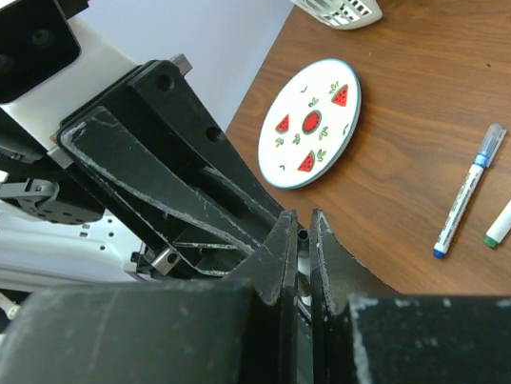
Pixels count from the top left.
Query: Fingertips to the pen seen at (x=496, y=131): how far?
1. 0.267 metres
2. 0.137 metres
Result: 1.
